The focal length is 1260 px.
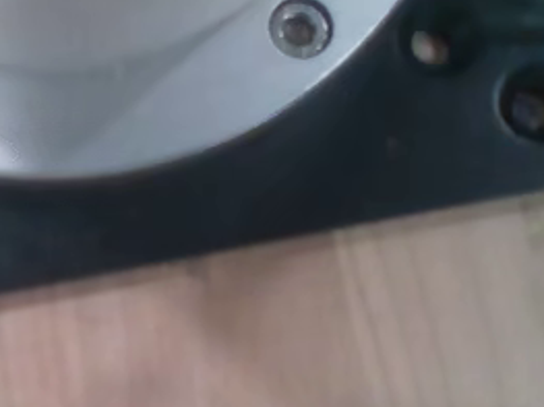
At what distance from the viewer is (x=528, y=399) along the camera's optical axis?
0.619ft

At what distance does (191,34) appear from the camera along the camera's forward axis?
17.1 cm

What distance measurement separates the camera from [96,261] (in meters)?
0.178

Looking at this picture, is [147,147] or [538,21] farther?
[538,21]

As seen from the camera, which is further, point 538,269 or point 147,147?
point 538,269

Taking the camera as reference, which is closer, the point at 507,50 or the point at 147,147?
the point at 147,147

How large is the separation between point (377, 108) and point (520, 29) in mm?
24

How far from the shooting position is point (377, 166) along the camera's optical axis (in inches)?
7.31

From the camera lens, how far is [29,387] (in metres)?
0.178

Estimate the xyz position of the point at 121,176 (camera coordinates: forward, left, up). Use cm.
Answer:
(17.2, 2.1, 0.4)

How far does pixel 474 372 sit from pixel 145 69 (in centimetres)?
6.5

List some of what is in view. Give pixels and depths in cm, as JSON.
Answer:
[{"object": "black base plate", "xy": [79, 217], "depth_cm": 17.8}, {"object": "pale wooden worktop", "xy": [141, 403], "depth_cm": 18.0}]

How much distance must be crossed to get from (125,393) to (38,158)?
3.7 cm

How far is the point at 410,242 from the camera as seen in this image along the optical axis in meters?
0.190

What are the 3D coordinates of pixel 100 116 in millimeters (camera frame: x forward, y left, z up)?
(170, 23, 12)

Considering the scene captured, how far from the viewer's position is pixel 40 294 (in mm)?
180

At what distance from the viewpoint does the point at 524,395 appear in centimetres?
18.9
